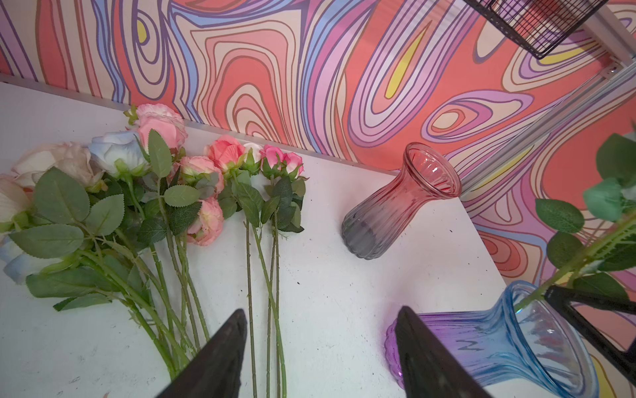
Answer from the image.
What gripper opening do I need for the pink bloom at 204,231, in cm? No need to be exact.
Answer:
4 cm or so.
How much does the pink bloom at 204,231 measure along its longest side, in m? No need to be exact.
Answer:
Maybe 0.07 m.
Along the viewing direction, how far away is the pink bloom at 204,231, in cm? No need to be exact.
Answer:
About 32 cm from the camera.
